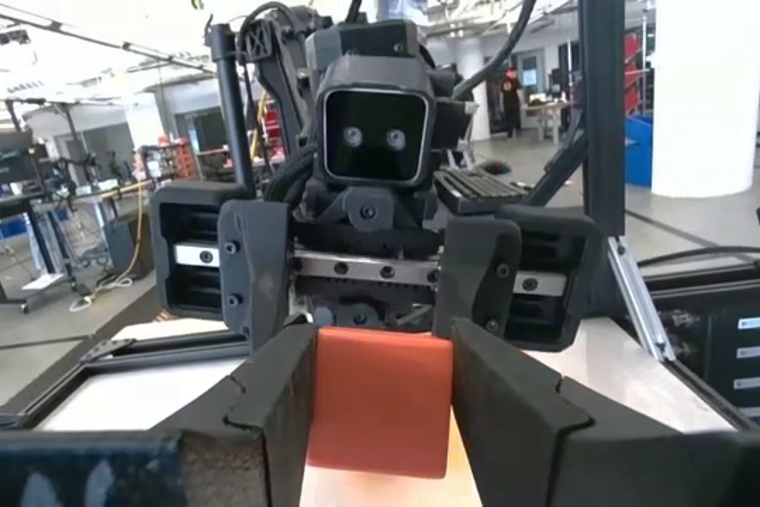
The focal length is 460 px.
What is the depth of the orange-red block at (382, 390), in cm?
9.9
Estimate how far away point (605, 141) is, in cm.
52.3
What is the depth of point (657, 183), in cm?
384.3
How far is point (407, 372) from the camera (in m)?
0.097
